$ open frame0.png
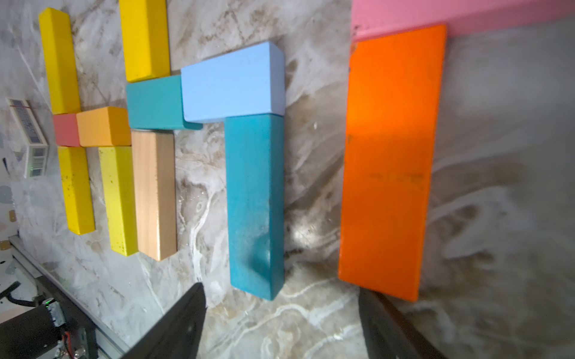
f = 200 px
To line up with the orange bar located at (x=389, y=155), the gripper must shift right.
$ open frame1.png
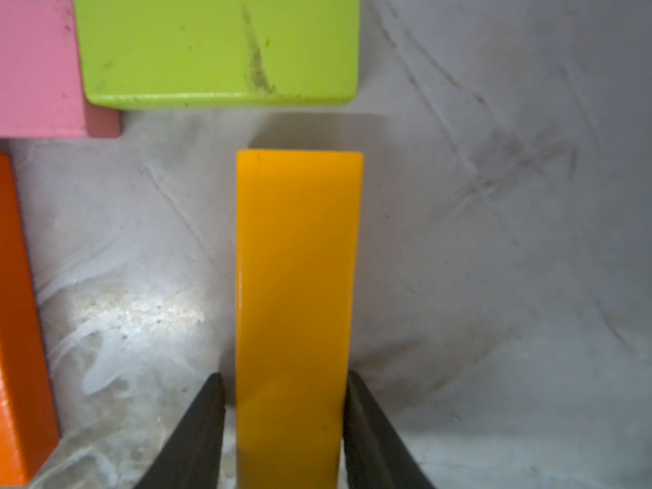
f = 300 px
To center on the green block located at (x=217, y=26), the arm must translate left.
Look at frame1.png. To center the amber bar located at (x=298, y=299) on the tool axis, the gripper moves 0.3 centimetres to the right and 3.7 centimetres up.
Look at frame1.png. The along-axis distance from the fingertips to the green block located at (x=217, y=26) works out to 1.3 centimetres.
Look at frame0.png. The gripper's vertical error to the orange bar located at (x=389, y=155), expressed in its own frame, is 6.2 centimetres up.
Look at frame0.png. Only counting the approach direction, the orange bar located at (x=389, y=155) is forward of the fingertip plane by 0.6 centimetres.
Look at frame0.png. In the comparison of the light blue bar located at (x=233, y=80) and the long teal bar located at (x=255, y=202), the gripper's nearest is the long teal bar.
